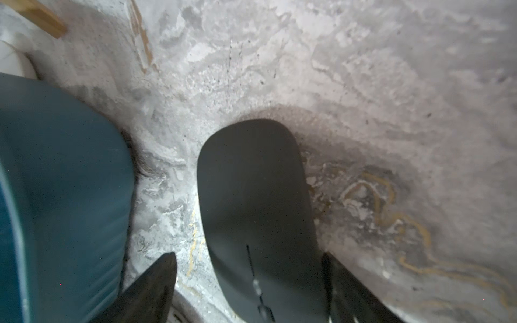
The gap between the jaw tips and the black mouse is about 0.024 m.
